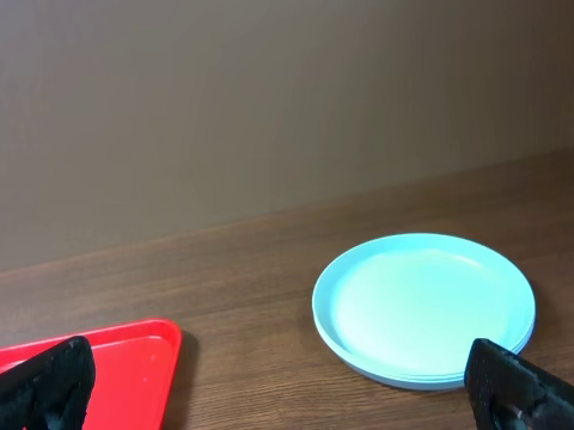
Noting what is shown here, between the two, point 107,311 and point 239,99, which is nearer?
point 107,311

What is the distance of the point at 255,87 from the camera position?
554 mm

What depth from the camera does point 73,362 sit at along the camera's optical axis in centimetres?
8.5

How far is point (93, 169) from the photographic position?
58.3 centimetres

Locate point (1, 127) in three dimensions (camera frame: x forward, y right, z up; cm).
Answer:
(54.6, -41.1, 12.7)

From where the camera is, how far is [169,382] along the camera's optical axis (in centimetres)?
32.9

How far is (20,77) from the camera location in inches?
20.49

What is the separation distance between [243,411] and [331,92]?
0.435 metres

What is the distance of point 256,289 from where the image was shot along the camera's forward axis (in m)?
0.448

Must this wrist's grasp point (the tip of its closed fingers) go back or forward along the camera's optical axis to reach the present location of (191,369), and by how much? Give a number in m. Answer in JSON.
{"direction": "forward", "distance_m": 0.258}

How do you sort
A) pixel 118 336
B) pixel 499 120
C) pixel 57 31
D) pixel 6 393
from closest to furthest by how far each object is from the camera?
1. pixel 6 393
2. pixel 118 336
3. pixel 57 31
4. pixel 499 120

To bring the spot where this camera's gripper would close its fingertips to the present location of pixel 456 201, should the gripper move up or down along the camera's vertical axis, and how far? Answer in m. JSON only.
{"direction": "up", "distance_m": 0.054}

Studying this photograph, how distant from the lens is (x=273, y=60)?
1.771 feet

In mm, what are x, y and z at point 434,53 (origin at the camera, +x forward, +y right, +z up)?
(553, 211, 231)

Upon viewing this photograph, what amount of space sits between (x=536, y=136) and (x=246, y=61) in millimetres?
470

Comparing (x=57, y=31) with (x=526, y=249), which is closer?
(x=526, y=249)

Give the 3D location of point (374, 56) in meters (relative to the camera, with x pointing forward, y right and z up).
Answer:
(0.549, 0.124, 0.224)

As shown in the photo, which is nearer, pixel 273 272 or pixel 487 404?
pixel 487 404

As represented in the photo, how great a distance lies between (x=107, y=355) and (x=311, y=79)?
435 millimetres

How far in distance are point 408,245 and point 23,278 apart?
0.575 meters

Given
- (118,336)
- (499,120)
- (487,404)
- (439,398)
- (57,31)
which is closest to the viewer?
(487,404)

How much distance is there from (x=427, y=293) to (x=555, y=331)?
10.3 cm

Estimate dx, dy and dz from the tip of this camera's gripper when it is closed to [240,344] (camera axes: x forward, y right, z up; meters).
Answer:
(0.277, -0.042, -0.090)

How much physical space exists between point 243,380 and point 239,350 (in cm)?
3.6

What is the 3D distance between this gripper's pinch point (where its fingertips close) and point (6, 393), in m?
0.055

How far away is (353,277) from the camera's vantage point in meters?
0.405

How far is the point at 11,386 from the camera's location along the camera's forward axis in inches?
2.63
